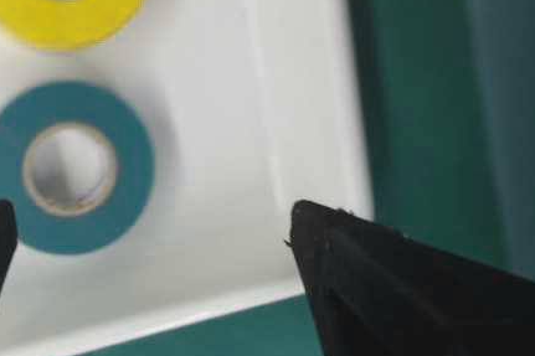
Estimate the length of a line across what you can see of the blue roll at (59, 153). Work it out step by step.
Real size: about 6.9 cm
Edges: (15, 99), (123, 232)
Size in pixels = sqrt((123 - 15)^2 + (232 - 99)^2) = 171 px
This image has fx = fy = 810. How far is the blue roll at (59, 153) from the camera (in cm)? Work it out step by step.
Distance from the camera = focal length * real size / size in pixels = 810 * 6.9 / 171 = 32.7 cm
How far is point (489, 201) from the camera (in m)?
0.402
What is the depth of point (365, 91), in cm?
37.7
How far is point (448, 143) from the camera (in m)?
0.392
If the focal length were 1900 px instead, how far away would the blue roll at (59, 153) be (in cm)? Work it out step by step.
Distance from the camera = focal length * real size / size in pixels = 1900 * 6.9 / 171 = 76.7 cm
